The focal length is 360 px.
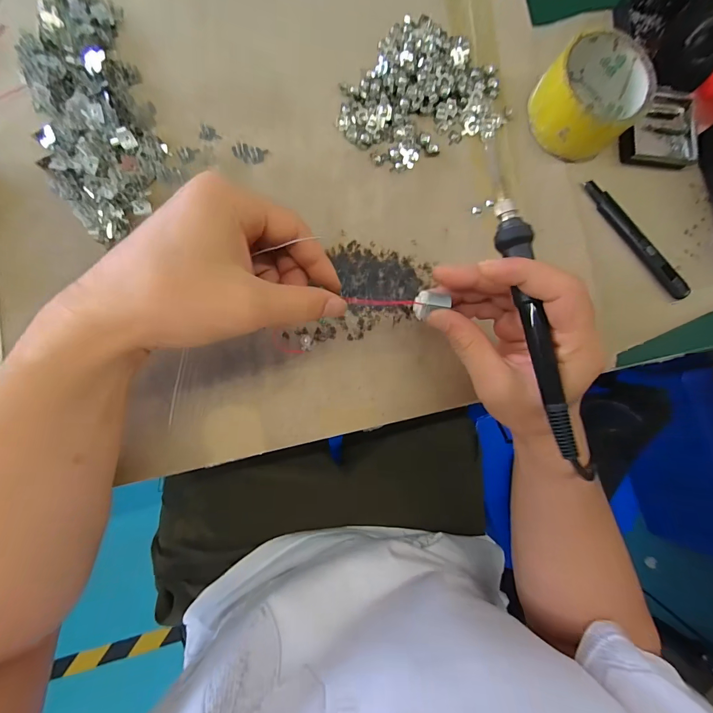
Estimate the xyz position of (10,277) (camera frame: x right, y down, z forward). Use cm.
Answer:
(-24.9, -5.7, 26.0)

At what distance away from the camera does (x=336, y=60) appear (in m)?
0.310

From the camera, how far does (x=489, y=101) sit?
32.4 cm

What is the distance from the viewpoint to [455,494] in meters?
0.521

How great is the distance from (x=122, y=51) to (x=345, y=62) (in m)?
0.175

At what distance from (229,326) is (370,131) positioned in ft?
0.753

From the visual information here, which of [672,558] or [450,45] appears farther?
[672,558]

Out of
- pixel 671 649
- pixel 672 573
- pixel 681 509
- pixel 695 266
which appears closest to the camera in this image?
pixel 695 266

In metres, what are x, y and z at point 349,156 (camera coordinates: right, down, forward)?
(-0.006, -0.167, 0.302)

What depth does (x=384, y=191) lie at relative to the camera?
0.307m

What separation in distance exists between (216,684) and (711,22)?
595 mm

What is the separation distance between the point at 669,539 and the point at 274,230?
156.3 centimetres

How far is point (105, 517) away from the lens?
0.253 meters

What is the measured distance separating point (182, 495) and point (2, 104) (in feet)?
1.245

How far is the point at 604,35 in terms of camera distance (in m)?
0.299

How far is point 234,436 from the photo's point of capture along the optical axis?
0.275 m

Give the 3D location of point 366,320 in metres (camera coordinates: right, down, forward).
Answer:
(0.008, -0.029, 0.296)

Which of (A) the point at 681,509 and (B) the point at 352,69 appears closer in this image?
(B) the point at 352,69

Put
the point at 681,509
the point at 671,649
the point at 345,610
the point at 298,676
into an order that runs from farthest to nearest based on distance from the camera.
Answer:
the point at 681,509 > the point at 671,649 > the point at 345,610 > the point at 298,676

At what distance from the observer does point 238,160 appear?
28.9 centimetres

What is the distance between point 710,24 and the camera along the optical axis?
28.8cm

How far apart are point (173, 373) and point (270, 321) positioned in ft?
0.402

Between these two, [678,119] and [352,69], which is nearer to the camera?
[352,69]
